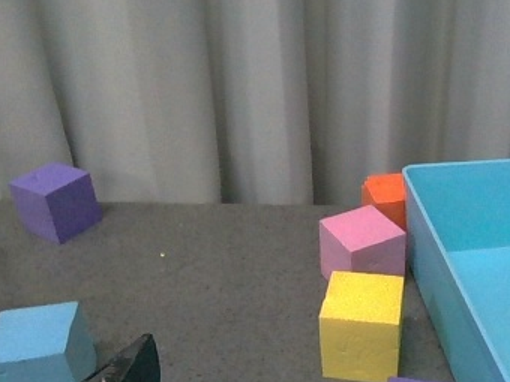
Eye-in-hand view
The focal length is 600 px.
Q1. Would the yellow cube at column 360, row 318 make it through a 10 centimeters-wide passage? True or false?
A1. true

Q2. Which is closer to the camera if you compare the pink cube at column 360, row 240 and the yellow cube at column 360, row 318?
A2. the yellow cube

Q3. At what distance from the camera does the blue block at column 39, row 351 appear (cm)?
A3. roughly 40.8 centimeters

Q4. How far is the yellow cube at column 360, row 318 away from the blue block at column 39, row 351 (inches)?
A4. roughly 8.8 inches

